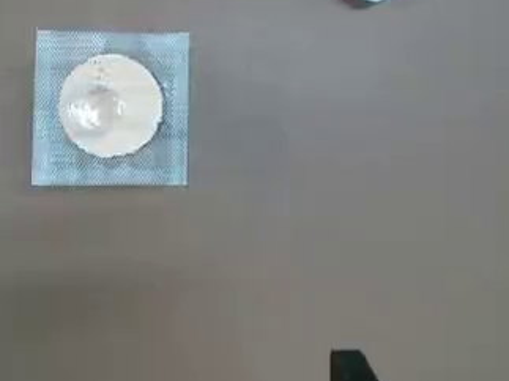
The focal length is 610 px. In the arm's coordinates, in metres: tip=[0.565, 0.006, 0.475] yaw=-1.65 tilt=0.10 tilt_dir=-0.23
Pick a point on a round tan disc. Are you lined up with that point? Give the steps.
Round tan disc: at (111, 96)
Where the gripper would land: (178, 186)
Offset right in the image ≈ -0.052 m
Offset up in the image ≈ 0.085 m
Image right, in the arm's axes = (cos(yaw), sin(yaw)) = (cos(-1.65), sin(-1.65)) = (-0.079, -0.997)
Image up, in the arm's axes = (-sin(yaw), cos(yaw)) = (0.997, -0.079)
Move = offset right × image right + offset up × image up = -0.052 × (-0.079, -0.997) + 0.085 × (0.997, -0.079) = (0.089, 0.045) m
Target = tip + move = (0.565, 0.006) + (0.089, 0.045) = (0.654, 0.051) m
Distance to move = √(0.089² + 0.045²) = 0.100 m
Lined up (within 0.02 m)? 0.100 ≥ 0.02, so no
